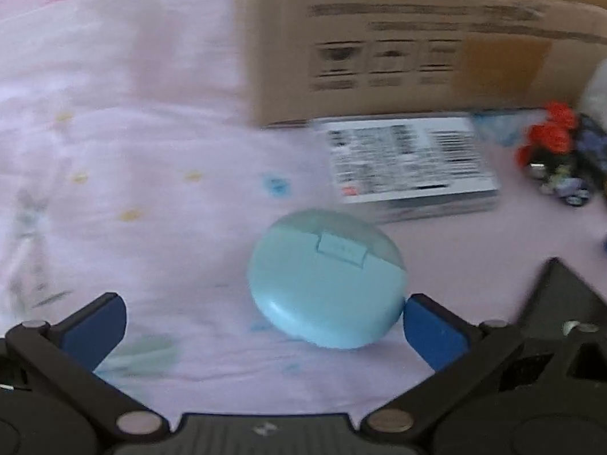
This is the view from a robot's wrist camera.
Prompt: Would it be wrong to say the part of the cardboard box at pixel (525, 37) is in the left half of the picture?
Response: Yes

Prompt: If the photo were rotated 180 degrees, which side would the cardboard box at pixel (525, 37) end up on, left or right?
Response: Left

